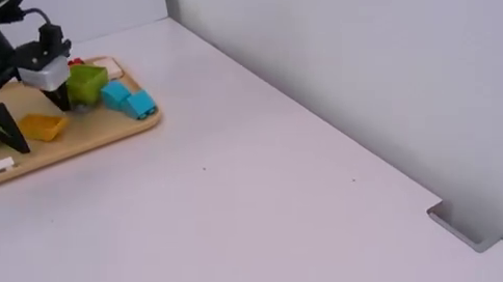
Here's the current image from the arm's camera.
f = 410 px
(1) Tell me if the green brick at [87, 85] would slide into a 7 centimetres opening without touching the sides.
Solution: Yes.
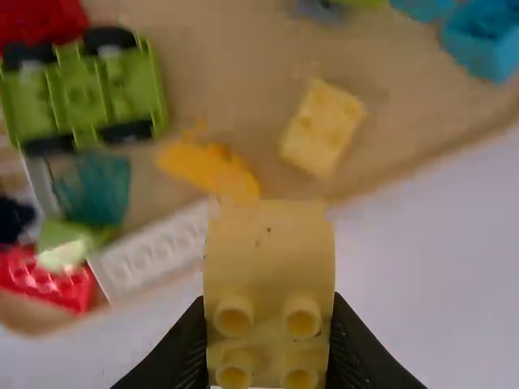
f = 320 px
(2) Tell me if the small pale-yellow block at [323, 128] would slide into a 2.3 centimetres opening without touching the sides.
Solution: No.
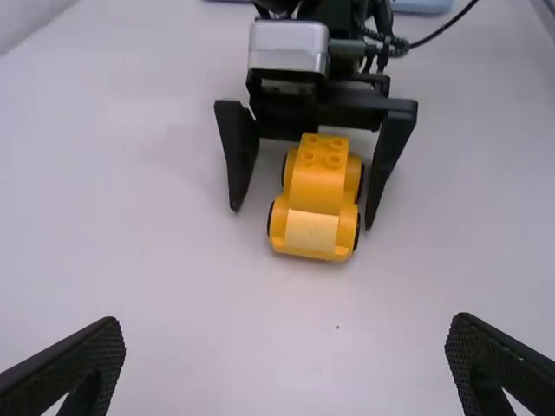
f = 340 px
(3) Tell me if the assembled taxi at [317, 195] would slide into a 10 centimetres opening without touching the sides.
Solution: Yes.
